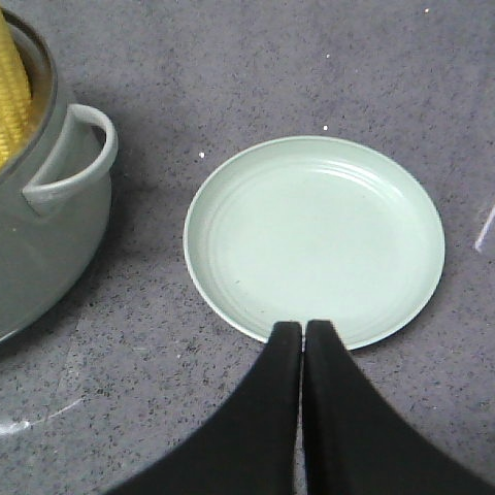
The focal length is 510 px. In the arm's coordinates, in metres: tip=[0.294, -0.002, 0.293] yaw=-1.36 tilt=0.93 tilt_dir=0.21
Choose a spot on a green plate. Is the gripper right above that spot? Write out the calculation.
Green plate: pixel (316, 227)
Spot straight below the gripper: (295, 483)
Offset right in the picture ≈ 0.013 m
Offset up in the picture ≈ 0.185 m
Picture right, in the arm's axes = (cos(yaw), sin(yaw)) = (cos(-1.36), sin(-1.36)) = (0.209, -0.978)
Picture up, in the arm's axes = (-sin(yaw), cos(yaw)) = (0.978, 0.209)
Move = offset right * picture right + offset up * picture up = 0.013 * (0.209, -0.978) + 0.185 * (0.978, 0.209) = (0.184, 0.026) m
Goal = tip + move = (0.294, -0.002) + (0.184, 0.026) = (0.478, 0.024) m
Distance to move = sqrt(0.184^2 + 0.026^2) = 0.186 m
Lined up (within 0.02 m)? 0.186 >= 0.02, so no
